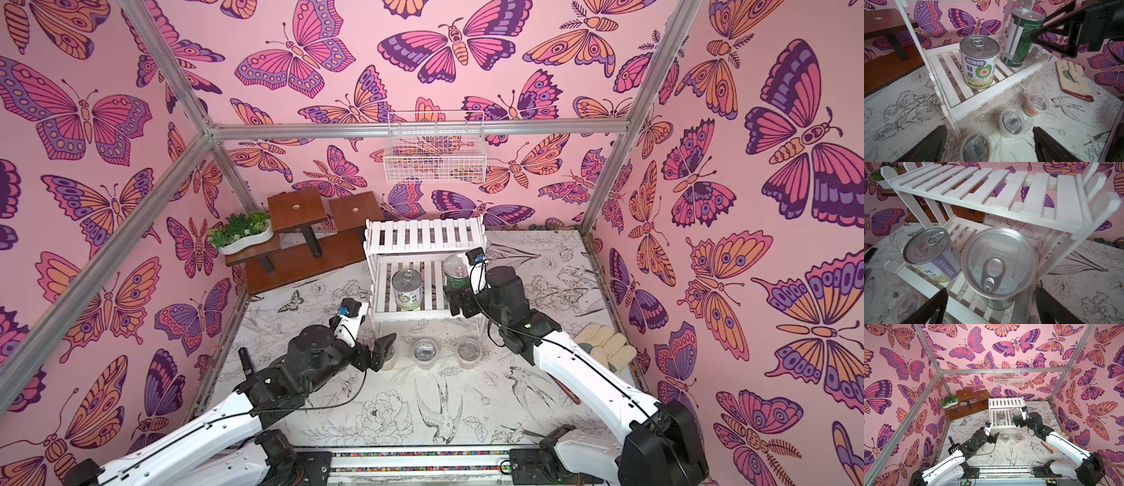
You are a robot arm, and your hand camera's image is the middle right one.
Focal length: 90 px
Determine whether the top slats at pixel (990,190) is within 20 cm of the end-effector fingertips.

Yes.

